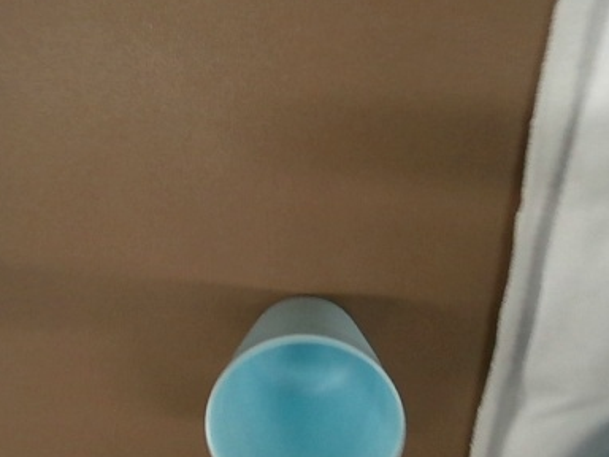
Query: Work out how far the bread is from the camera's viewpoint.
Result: no bread in view
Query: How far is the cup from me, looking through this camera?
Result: 29 centimetres
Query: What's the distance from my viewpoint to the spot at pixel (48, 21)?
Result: 28 centimetres
